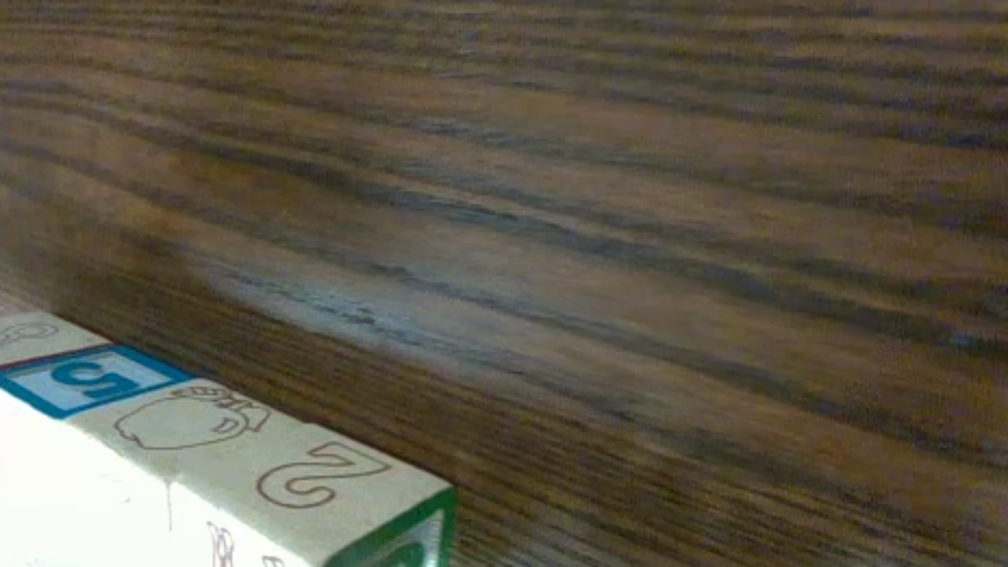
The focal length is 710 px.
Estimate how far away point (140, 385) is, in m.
0.136
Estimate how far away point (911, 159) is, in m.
0.066
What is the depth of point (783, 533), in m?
0.081
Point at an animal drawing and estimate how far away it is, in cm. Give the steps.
Location: (200, 413)
Endpoints: (116, 427), (264, 406)
Apparent span = sqrt((264 - 116)^2 + (427 - 406)^2) = 149 px
Physical span: about 2.5 cm
Distance from the camera = focal length * physical span / apparent span = 710 * 2.5 / 149 = 11.9 cm
